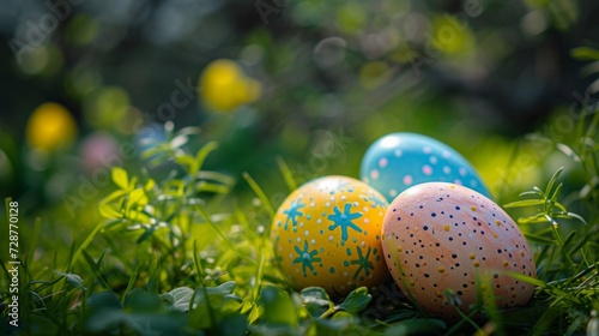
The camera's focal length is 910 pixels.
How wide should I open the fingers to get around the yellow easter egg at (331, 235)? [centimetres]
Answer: 4.3 cm
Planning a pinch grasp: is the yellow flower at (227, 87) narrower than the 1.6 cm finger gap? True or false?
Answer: false
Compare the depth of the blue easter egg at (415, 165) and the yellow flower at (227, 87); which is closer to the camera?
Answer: the blue easter egg
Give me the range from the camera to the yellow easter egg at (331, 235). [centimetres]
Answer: 32.8 cm
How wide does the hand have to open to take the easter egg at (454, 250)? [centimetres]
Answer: 4.3 cm
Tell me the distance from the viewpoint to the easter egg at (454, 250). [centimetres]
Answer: 30.1 cm
